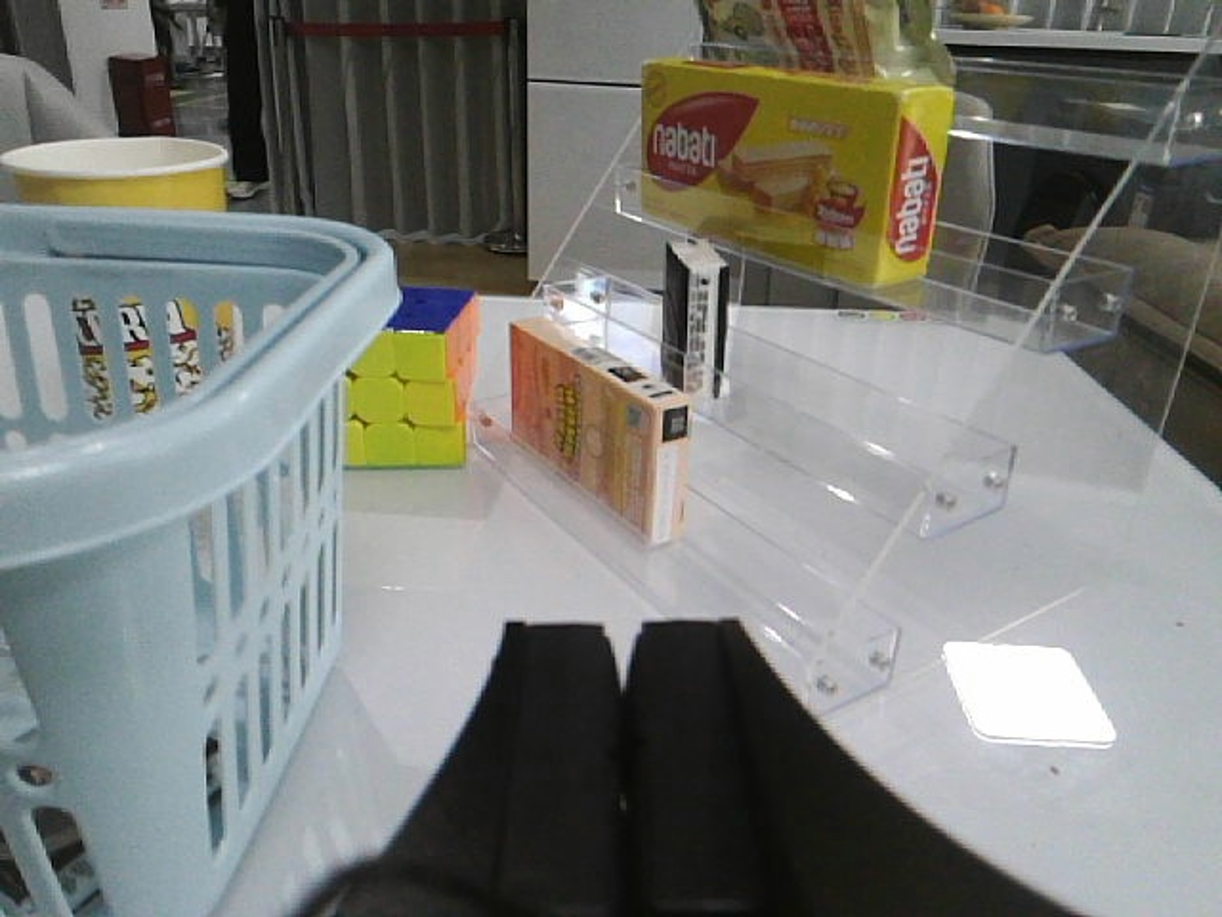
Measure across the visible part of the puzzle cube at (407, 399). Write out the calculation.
True span ≈ 11.6 cm
Endpoints: (402, 466), (418, 287)
Span in pixels = √((418 − 402)² + (466 − 287)²) = 180 px
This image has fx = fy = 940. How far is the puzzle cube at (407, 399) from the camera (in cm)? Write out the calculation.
Distance = focal length × true span / span in pixels = 940 × 11.6 / 180 = 60.6 cm
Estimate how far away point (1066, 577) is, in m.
0.497
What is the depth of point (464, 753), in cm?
8.8
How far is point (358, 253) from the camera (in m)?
0.346
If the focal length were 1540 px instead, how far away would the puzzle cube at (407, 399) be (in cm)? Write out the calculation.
Distance = focal length × true span / span in pixels = 1540 × 11.6 / 180 = 99.2 cm
